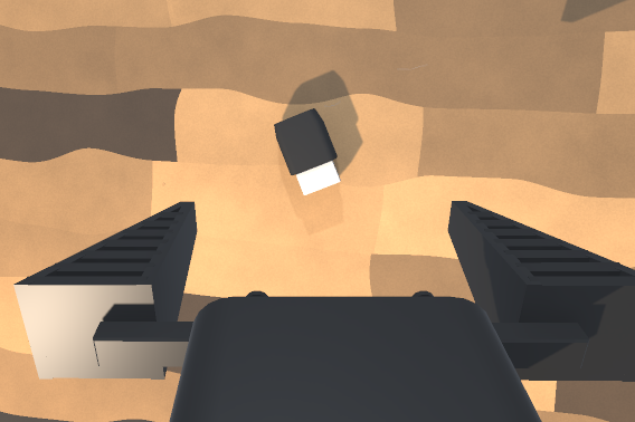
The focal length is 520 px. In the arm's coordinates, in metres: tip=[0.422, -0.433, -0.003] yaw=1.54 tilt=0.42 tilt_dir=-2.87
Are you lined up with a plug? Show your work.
Plug: pixel (307, 151)
Going straight down, the gripper lands at: (332, 195)
Error right in the image ≈ -0.010 m
Error up in the image ≈ 0.020 m
Image right, in the arm's axes = (cos(yaw), sin(yaw)) = (cos(1.54), sin(1.54)) = (0.031, 1.000)
Image up, in the arm's axes = (-sin(yaw), cos(yaw)) = (-1.000, 0.031)
Move = error right × image right + error up × image up = -0.010 × (0.031, 1.000) + 0.020 × (-1.000, 0.031) = (-0.020, -0.009) m
New position = tip + move = (0.422, -0.433) + (-0.020, -0.009) = (0.402, -0.442) m
Length of the move = √((-0.020)² + (-0.009)²) = 0.022 m
Lined up (within 0.02 m)? 0.022 ≥ 0.02, so no
